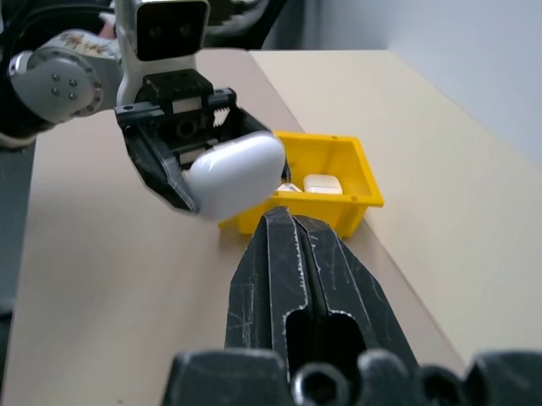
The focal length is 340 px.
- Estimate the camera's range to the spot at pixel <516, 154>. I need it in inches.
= 24.8
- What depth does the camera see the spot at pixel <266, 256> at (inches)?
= 2.7
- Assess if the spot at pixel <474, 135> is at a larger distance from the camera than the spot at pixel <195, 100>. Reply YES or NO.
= YES
